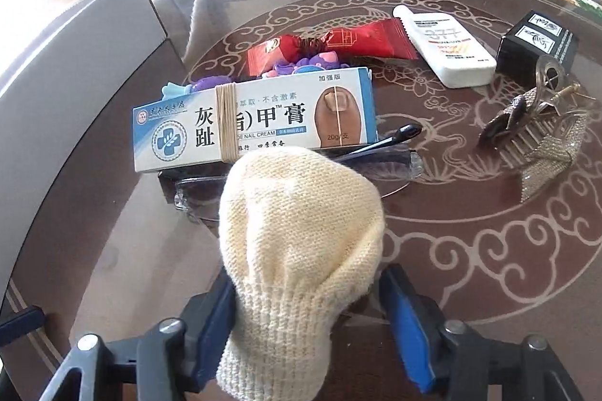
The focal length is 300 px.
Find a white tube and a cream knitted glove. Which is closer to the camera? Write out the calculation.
White tube: pixel (449, 51), depth ≈ 17.9 cm
Cream knitted glove: pixel (301, 247), depth ≈ 9.1 cm
Comparison: 9.1 < 17.9
Answer: cream knitted glove
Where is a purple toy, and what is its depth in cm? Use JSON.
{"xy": [301, 65], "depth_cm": 18.1}
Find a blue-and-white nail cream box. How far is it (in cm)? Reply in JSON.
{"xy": [258, 118], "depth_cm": 14.6}
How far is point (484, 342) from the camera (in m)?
0.062
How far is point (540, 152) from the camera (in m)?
0.118
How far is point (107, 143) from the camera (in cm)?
21.1
